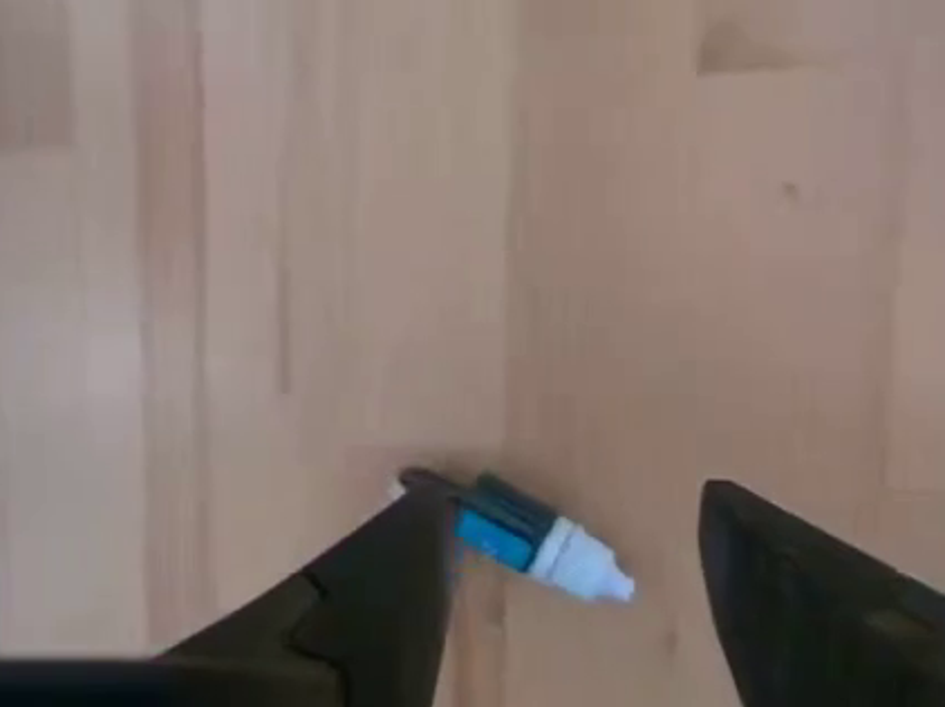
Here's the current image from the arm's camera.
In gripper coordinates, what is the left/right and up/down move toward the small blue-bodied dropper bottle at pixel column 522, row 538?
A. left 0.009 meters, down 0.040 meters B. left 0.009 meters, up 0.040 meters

A. left 0.009 meters, down 0.040 meters

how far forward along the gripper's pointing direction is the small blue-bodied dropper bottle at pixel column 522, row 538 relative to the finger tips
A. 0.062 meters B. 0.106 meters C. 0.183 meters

A. 0.062 meters

